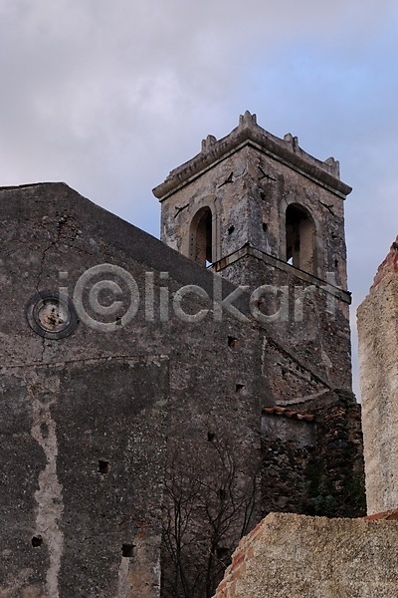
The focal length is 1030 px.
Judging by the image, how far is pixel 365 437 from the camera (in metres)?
5.23

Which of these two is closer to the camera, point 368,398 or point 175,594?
point 368,398

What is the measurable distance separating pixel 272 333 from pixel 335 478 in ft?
19.0

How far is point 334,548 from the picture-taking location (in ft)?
14.0

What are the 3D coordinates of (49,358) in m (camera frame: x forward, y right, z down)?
(13.68, -1.99, 0.79)

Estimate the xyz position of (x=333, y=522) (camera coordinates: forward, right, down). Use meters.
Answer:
(4.31, 0.57, 0.94)

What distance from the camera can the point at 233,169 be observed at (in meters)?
23.9

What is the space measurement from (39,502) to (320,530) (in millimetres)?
5746

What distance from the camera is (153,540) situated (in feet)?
31.9

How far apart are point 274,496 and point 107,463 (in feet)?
19.9

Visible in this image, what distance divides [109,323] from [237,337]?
2.46 m

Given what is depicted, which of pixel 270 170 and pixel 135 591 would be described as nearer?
pixel 135 591

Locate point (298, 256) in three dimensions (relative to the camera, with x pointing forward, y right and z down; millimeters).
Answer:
(24641, 2374, -1014)

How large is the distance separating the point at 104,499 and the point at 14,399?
1332 millimetres

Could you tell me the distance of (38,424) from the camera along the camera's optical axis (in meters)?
9.95

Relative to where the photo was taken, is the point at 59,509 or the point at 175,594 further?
the point at 175,594

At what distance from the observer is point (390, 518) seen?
444 cm

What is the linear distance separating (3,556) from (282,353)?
9.98 m

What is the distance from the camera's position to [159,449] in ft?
33.2

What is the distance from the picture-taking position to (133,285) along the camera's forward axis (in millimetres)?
15141

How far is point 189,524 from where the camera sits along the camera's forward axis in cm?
1410

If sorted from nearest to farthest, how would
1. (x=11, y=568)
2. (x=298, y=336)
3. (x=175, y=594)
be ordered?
1. (x=11, y=568)
2. (x=175, y=594)
3. (x=298, y=336)

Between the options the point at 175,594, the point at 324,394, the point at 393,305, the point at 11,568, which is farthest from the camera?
the point at 324,394
